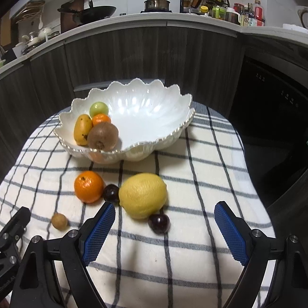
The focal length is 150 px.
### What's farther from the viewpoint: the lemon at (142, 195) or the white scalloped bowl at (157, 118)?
the white scalloped bowl

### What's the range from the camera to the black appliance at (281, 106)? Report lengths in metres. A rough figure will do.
0.32 metres

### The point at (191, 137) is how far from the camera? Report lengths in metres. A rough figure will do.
0.30 metres

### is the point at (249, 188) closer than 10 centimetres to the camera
nope

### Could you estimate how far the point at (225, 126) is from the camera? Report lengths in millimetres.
327 millimetres

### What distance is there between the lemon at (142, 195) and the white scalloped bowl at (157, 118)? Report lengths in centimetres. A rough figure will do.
22 centimetres

